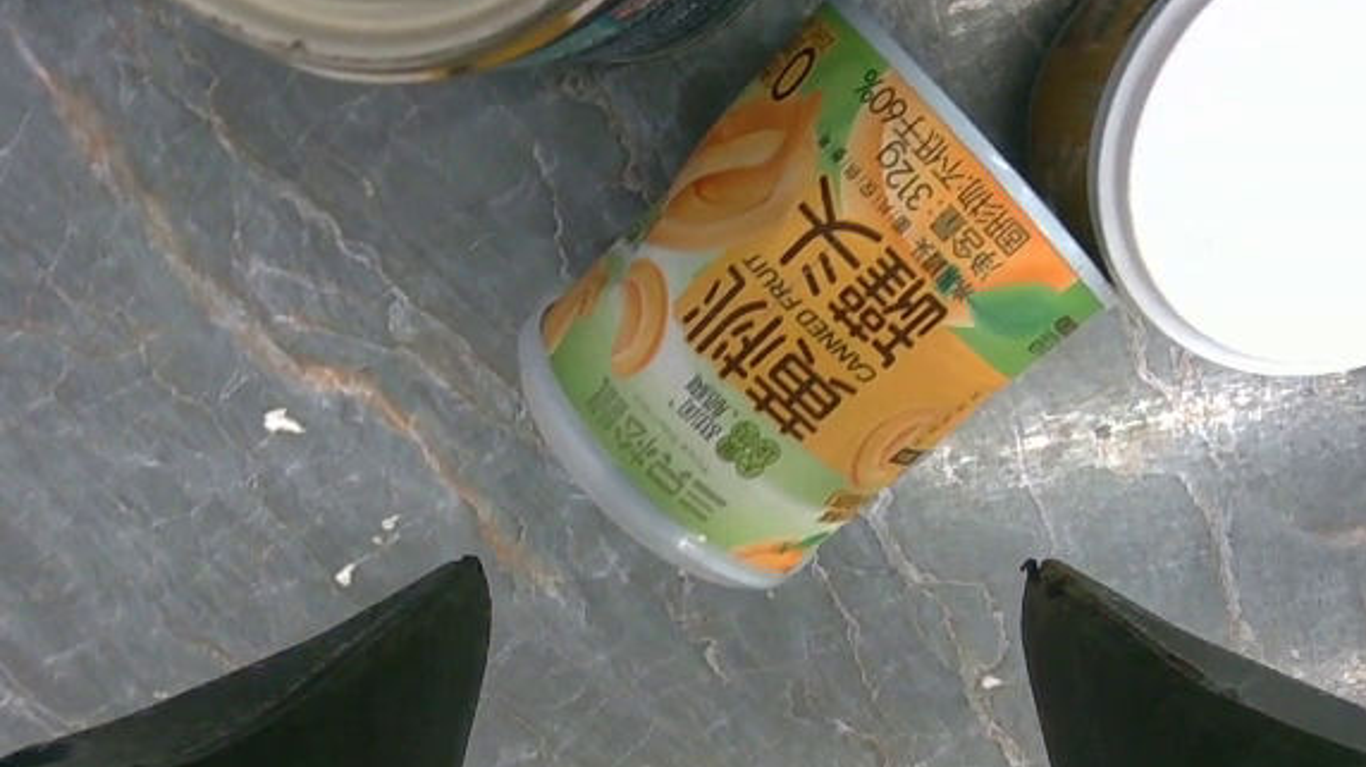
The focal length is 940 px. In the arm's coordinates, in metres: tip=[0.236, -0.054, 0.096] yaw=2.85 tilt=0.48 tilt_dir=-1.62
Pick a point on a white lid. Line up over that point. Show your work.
White lid: pixel (1314, 146)
Going straight down, the gripper lands at: (766, 539)
Error right in the picture ≈ 0.077 m
Error up in the picture ≈ 0.068 m
Picture right, in the arm's axes = (cos(yaw), sin(yaw)) = (cos(2.85), sin(2.85)) = (-0.958, 0.287)
Picture up, in the arm's axes = (-sin(yaw), cos(yaw)) = (-0.287, -0.958)
Move = error right · picture right + error up · picture up = 0.077 · (-0.958, 0.287) + 0.068 · (-0.287, -0.958) = (-0.093, -0.043) m
New position = tip + move = (0.236, -0.054) + (-0.093, -0.043) = (0.143, -0.097) m
Distance to move = √((-0.093)² + (-0.043)²) = 0.102 m
Already lined up (within 0.02 m)? 0.102 ≥ 0.02, so no
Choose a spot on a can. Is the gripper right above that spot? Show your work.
Can: pixel (846, 271)
Going straight down, the gripper lands at: (766, 539)
Error right in the picture ≈ 0.013 m
Error up in the picture ≈ 0.049 m
Picture right, in the arm's axes = (cos(yaw), sin(yaw)) = (cos(2.85), sin(2.85)) = (-0.958, 0.287)
Picture up, in the arm's axes = (-sin(yaw), cos(yaw)) = (-0.287, -0.958)
Move = error right · picture right + error up · picture up = 0.013 · (-0.958, 0.287) + 0.049 · (-0.287, -0.958) = (-0.027, -0.043) m
New position = tip + move = (0.236, -0.054) + (-0.027, -0.043) = (0.209, -0.097) m
Distance to move = √((-0.027)² + (-0.043)²) = 0.051 m
Lined up (within 0.02 m)? 0.051 ≥ 0.02, so no
